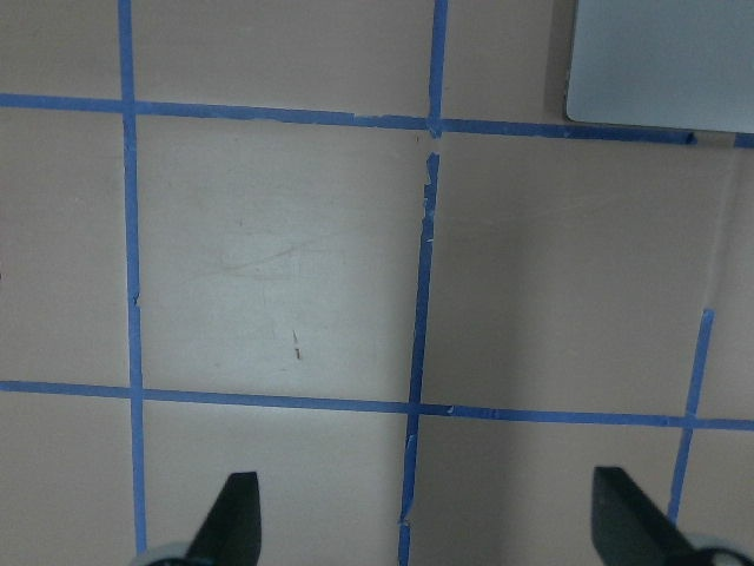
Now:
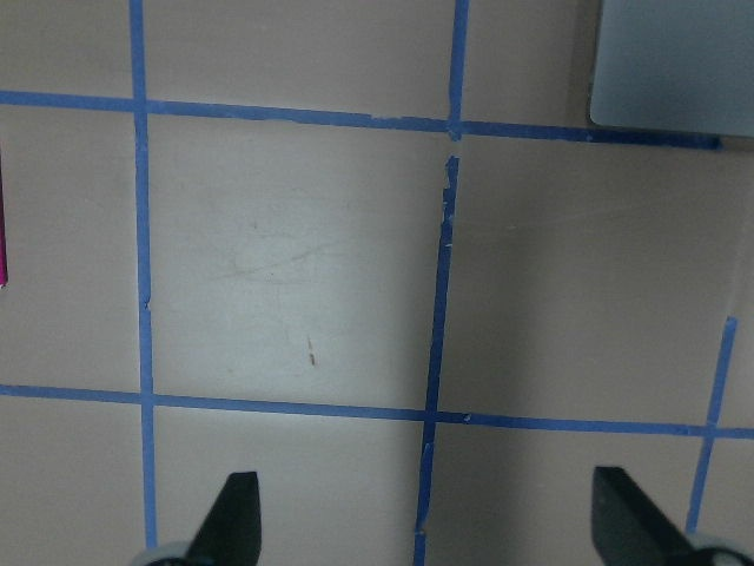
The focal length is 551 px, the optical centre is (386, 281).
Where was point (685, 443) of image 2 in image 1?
[665, 434]
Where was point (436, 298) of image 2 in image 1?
[419, 293]
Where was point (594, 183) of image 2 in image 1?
[571, 179]
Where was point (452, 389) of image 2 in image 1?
[436, 382]
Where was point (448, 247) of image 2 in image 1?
[429, 242]
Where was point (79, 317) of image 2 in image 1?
[70, 313]
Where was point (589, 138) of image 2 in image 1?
[567, 134]
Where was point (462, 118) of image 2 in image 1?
[442, 116]
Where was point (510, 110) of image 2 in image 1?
[488, 108]
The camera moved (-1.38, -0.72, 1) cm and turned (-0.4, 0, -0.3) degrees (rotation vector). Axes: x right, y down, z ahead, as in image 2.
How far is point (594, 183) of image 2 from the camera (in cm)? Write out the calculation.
In image 1: (571, 179)
Lens distortion: small
Without the rotation = (571, 179) rotated by (0.4, 0, 0.3) degrees = (572, 176)
Parallax in x = 572 - 594 = -22 px
Pixels from centre = 572 - 386 = 186 px
Depth = (focal length · move right - pixels from centre · move ahead) / parallax = (551 · (-1.38) - 186 · 1) / (-22) = (-760.38 - 186) / (-22) = -946.38 / (-22) = 43.0 cm
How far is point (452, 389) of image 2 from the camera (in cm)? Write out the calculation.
In image 1: (436, 382)
Lens distortion: small
Without the rotation = (436, 382) rotated by (0.4, 0, 0.3) degrees = (435, 378)
Parallax in x = 435 - 452 = -17 px
Pixels from centre = 435 - 386 = 49 px
Depth = (focal length · move right - pixels from centre · move ahead) / parallax = (551 · (-1.38) - 49 · 1) / (-17) = (-760.38 - 49) / (-17) = -809.38 / (-17) = 47.6 cm
